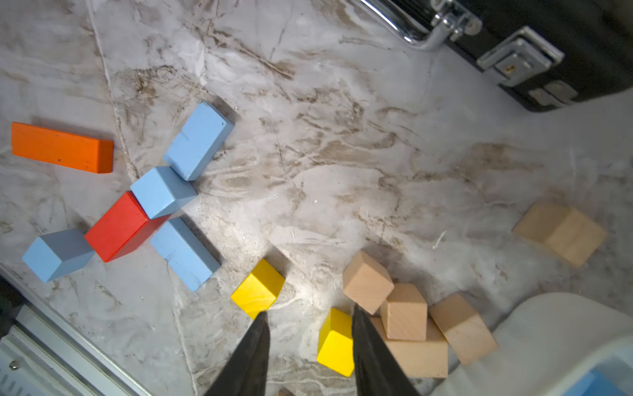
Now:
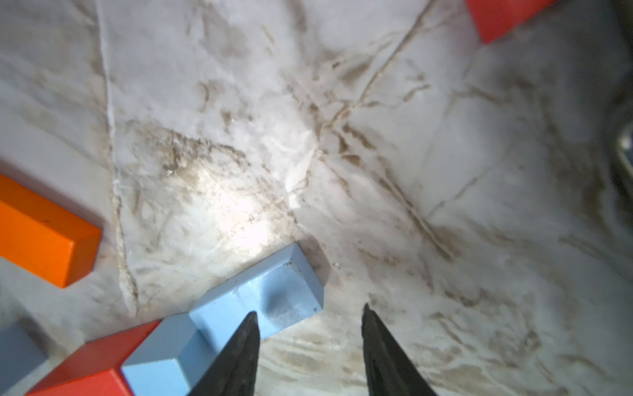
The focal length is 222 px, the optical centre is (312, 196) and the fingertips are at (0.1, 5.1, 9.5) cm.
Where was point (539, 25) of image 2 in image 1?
out of view
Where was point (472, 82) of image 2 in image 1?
out of view
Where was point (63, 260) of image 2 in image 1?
[95, 153]
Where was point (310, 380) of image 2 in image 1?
[249, 194]
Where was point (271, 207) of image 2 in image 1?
[193, 89]
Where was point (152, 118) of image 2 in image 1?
[126, 67]
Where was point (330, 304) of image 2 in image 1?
[241, 134]
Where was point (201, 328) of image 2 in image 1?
[171, 164]
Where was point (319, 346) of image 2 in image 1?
[245, 167]
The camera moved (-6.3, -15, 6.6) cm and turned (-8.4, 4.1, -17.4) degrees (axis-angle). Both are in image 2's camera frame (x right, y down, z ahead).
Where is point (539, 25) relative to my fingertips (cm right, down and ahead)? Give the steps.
In image 1: out of view, so can't triangulate
Depth ≈ 8.2 cm
Right of the camera ≈ 8.4 cm
Down from the camera ≈ -5.9 cm
From the fingertips = (right, down, depth) − fingertips = (8.4, -5.9, 8.2) − (0.1, 5.1, 9.5) = (8.3, -11.0, -1.3) cm
If I closed now, would that point be between the fingertips? no
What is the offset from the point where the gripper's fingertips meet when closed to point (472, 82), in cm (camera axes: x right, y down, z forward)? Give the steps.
In image 1: out of view, so can't triangulate
Depth ≈ 8.8 cm
Right of the camera ≈ 6.4 cm
Down from the camera ≈ -4.2 cm
From the fingertips = (right, down, depth) − fingertips = (6.4, -4.2, 8.8) − (0.1, 5.1, 9.5) = (6.3, -9.3, -0.7) cm
If I closed now, would that point be between the fingertips? no
